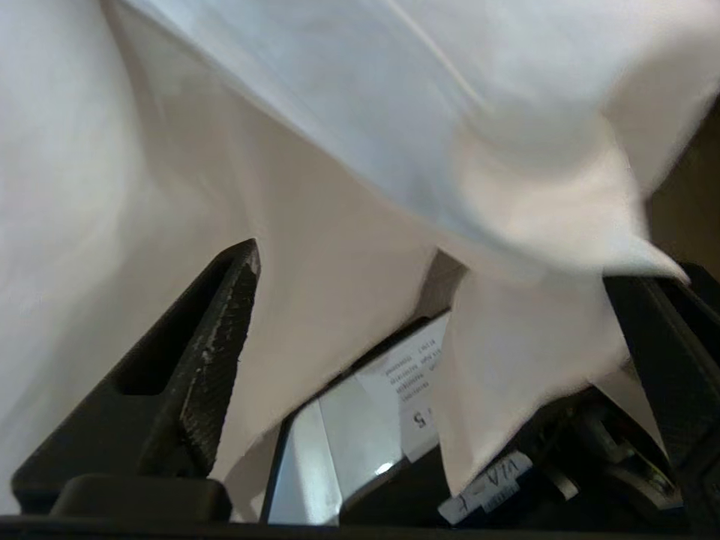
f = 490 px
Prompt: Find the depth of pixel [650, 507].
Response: It's roughly 31.2 centimetres from the lens.

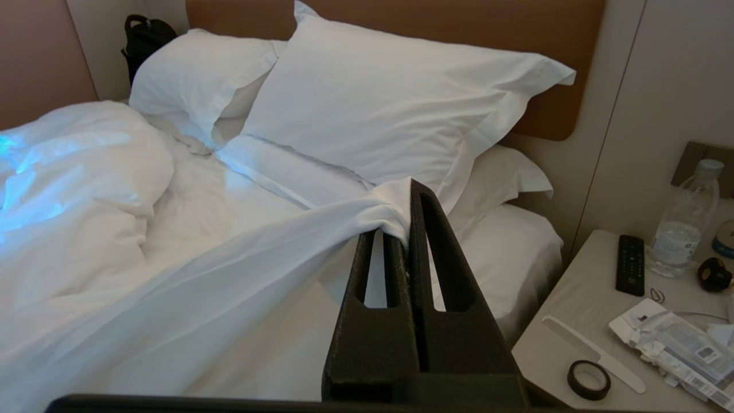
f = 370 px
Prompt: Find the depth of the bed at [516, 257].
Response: It's roughly 73.9 centimetres from the lens.

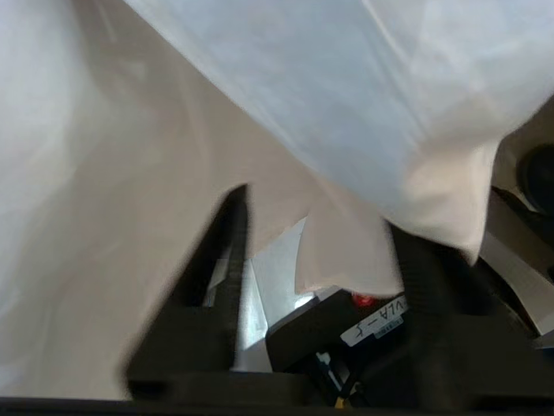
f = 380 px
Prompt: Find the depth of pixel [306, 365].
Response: It's roughly 46.2 centimetres from the lens.

